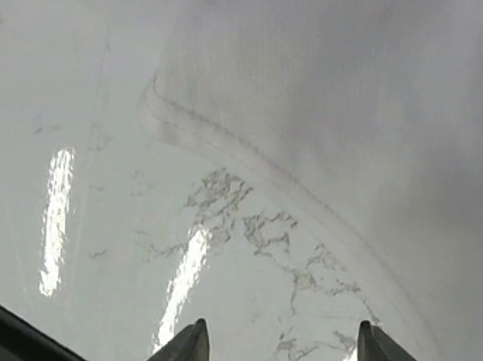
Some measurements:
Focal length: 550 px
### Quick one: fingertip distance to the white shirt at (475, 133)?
8.7cm

